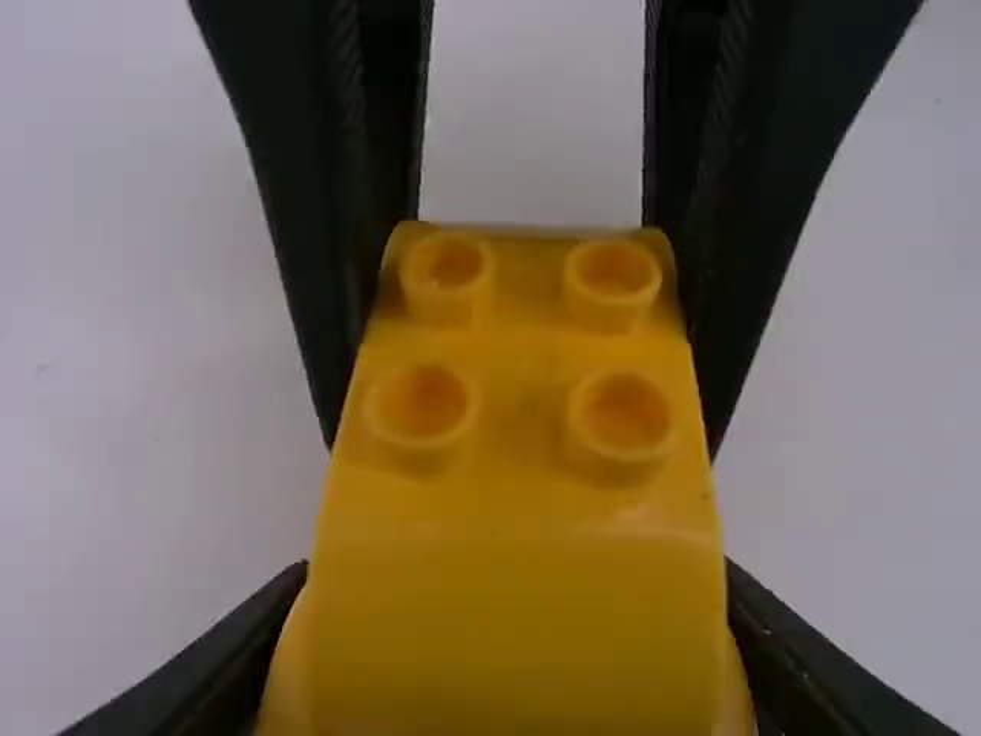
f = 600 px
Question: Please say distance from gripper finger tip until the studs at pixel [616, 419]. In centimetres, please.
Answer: About 5.0 cm.

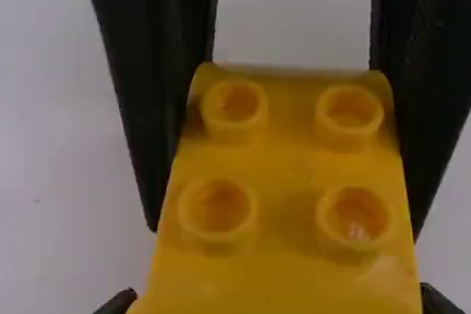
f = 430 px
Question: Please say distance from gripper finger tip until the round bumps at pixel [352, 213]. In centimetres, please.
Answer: About 4.8 cm.

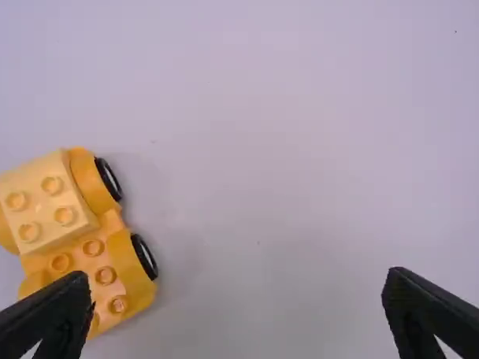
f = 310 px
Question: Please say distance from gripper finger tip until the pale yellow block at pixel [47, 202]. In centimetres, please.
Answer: About 10.5 cm.

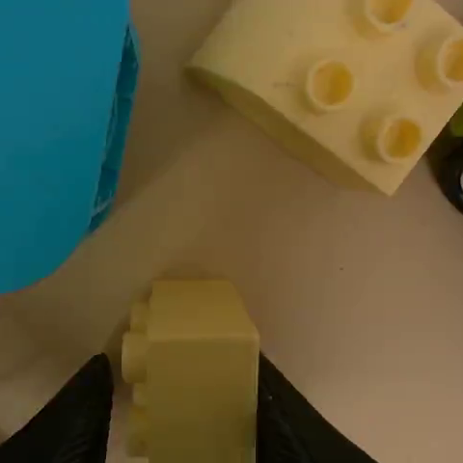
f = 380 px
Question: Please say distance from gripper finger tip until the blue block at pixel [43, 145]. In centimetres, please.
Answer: About 6.4 cm.

